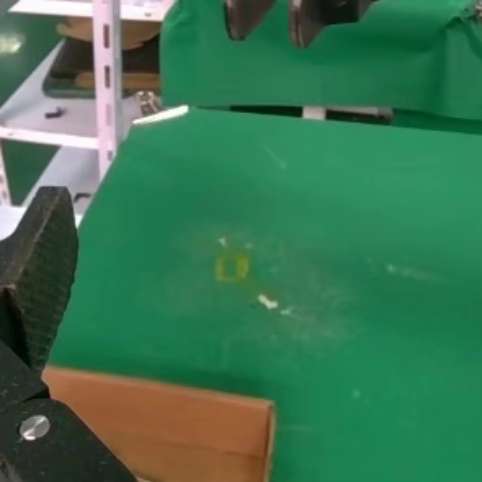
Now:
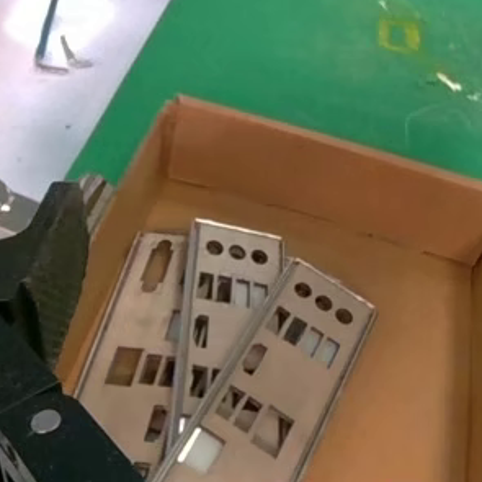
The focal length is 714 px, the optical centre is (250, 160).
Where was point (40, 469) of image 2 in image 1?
on the gripper
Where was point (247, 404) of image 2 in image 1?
out of view
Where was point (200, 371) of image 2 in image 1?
out of view
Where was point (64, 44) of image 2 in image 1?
out of view
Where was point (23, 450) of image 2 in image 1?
on the gripper
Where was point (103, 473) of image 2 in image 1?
on the gripper
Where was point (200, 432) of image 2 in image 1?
out of view
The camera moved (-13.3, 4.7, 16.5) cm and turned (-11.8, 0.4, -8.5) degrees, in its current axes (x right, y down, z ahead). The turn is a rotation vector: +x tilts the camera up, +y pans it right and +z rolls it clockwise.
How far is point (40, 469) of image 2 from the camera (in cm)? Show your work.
Same point in image 1: it moves with the camera, so can't triangulate
Depth by eye ≈ 8.1 cm
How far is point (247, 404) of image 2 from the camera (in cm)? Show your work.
Same point in image 1: out of view, so can't triangulate
Depth by eye ≈ 29.0 cm
